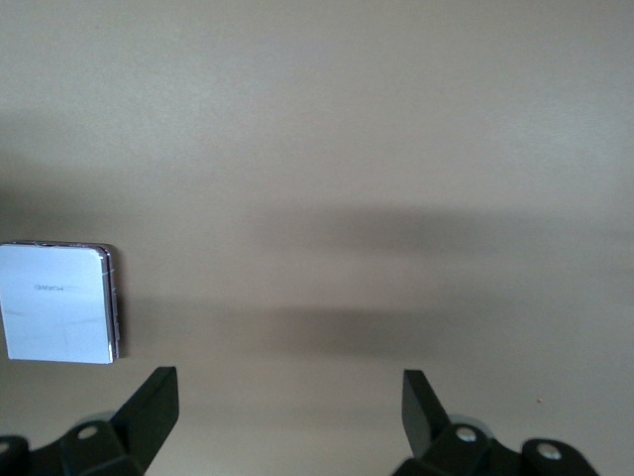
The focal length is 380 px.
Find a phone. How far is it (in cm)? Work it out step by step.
Location: (57, 292)
Edge pixels: (59, 242), (59, 361)
Span in the image = 361 - 242 = 119 px
True span ≈ 8.5 cm
Distance = focal length · true span / span in the image = 380 · 8.5 / 119 = 27.1 cm
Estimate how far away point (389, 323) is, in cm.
28.7
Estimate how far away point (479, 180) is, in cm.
26.7
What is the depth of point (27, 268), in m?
0.255
